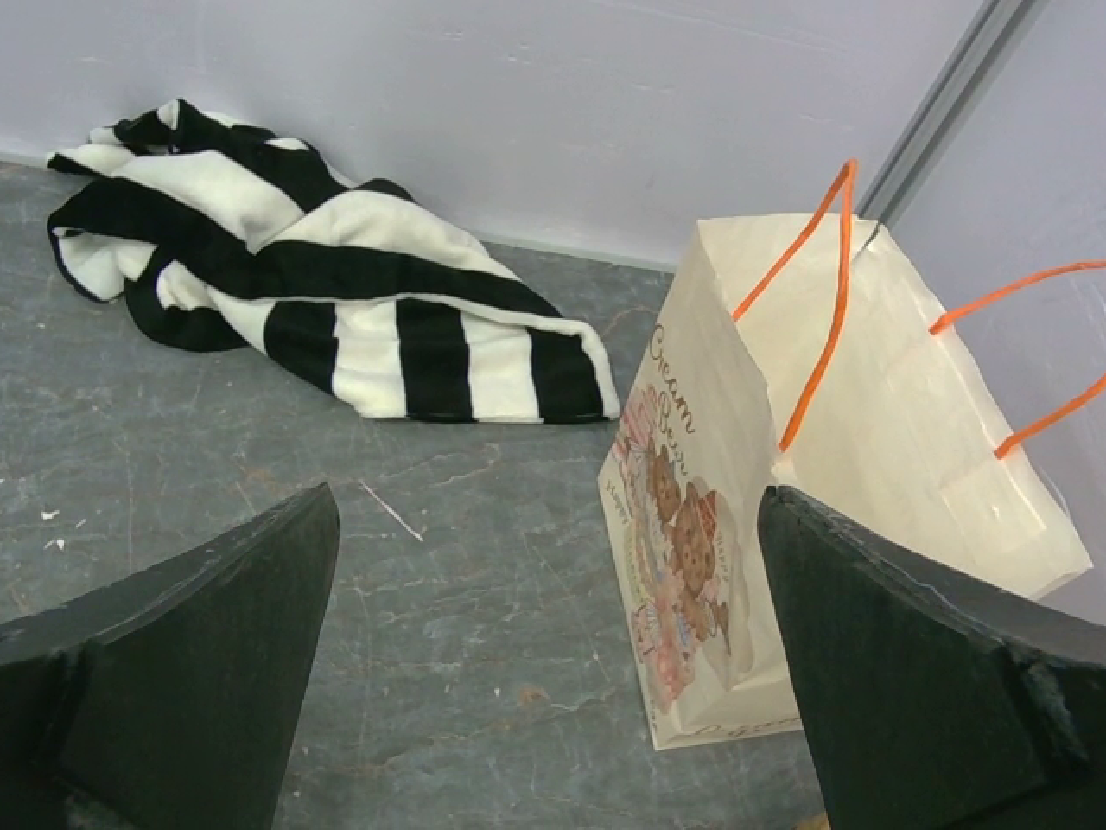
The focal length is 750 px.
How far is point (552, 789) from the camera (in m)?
0.466
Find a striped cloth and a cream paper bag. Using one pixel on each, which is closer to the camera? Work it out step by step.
Striped cloth: pixel (280, 260), depth ≈ 61.8 cm
Cream paper bag: pixel (707, 431), depth ≈ 38.6 cm
Depths: 38.6 < 61.8
Closer: cream paper bag
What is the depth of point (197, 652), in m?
0.091
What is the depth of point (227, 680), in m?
0.099
